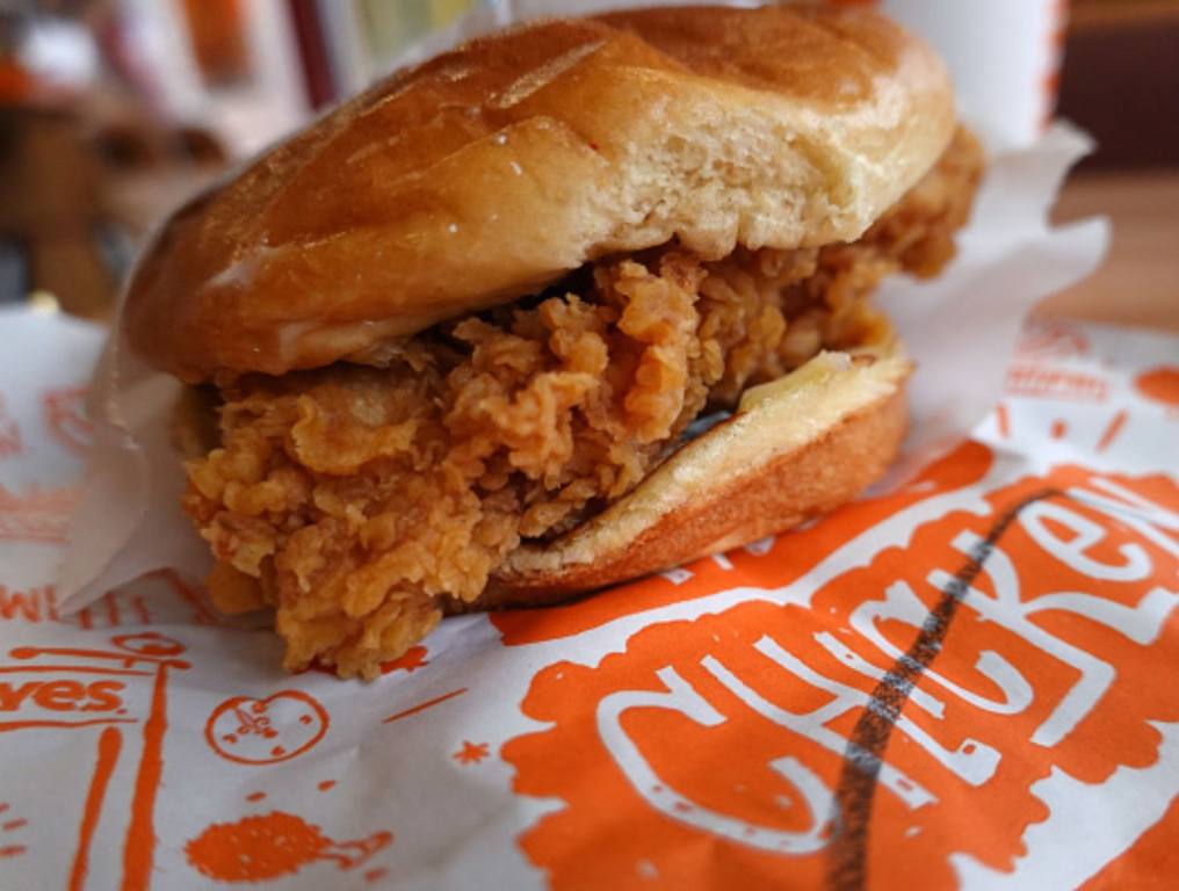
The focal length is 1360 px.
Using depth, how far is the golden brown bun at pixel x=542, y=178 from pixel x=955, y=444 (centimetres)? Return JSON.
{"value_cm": 10.9}
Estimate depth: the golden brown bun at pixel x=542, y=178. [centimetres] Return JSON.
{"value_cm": 17.0}
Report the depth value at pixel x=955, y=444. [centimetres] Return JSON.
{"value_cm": 24.4}
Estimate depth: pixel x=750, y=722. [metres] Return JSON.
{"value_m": 0.159}
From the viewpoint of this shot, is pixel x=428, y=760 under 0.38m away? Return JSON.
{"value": true}
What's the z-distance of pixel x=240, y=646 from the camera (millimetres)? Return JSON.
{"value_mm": 192}
